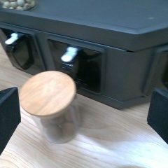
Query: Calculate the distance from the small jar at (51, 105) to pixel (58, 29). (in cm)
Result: 9.5 cm
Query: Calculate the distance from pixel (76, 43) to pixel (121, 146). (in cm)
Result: 15.1 cm
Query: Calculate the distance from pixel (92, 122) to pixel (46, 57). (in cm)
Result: 12.7 cm
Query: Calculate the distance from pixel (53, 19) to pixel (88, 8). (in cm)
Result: 8.3 cm
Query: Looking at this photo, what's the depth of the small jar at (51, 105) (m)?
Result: 0.162 m
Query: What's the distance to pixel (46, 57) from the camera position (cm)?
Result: 24.2 cm
